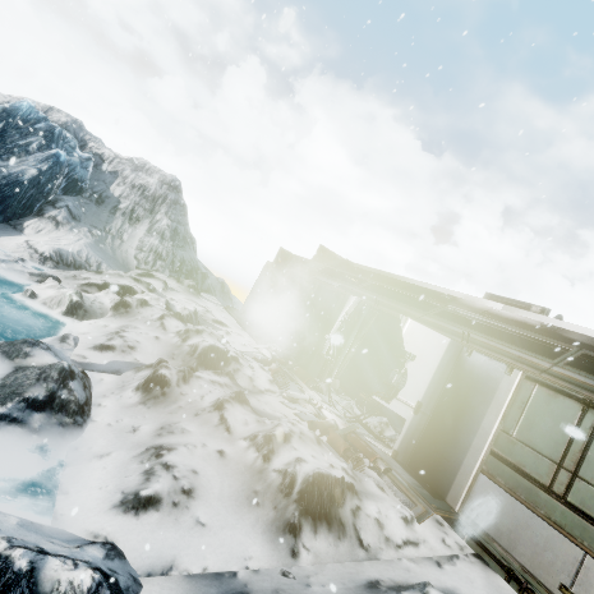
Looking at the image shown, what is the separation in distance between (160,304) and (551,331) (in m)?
10.8

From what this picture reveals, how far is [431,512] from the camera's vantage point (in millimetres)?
6638

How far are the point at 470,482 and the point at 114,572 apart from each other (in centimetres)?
561

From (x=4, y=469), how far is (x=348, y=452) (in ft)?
15.9

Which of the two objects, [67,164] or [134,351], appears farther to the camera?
[67,164]

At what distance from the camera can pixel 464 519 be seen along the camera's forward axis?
6.79m

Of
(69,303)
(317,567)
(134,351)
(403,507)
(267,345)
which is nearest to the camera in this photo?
(317,567)

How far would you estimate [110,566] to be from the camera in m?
4.20

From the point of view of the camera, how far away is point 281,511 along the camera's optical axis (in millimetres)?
5549

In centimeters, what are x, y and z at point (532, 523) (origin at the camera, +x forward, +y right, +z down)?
(591, 347, 331)

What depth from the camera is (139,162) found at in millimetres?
22741

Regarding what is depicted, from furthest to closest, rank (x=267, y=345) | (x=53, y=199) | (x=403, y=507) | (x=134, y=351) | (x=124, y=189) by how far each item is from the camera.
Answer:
(x=124, y=189)
(x=53, y=199)
(x=267, y=345)
(x=134, y=351)
(x=403, y=507)

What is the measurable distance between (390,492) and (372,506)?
1.11m

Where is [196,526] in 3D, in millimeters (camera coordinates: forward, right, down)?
(5054, -1133, 2651)

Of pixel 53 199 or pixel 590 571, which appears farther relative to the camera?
pixel 53 199

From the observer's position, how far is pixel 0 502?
4.92 metres

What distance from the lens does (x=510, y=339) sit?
13110mm

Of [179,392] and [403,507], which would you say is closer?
[403,507]

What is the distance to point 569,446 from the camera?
5861 millimetres

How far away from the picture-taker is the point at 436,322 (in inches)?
386

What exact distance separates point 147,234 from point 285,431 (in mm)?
16275

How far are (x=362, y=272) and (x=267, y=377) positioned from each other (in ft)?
26.8

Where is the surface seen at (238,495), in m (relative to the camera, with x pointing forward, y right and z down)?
(5.67, -0.74, 2.60)
